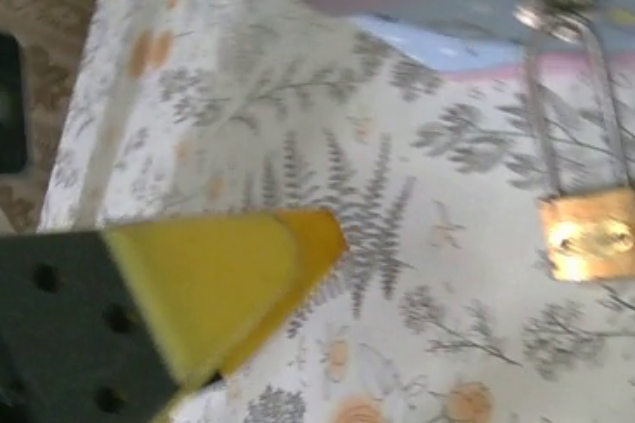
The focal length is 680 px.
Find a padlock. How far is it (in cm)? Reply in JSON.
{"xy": [594, 229], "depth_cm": 18.6}
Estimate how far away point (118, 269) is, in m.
0.134
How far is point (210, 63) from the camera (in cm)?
42.0
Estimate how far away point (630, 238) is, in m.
0.181
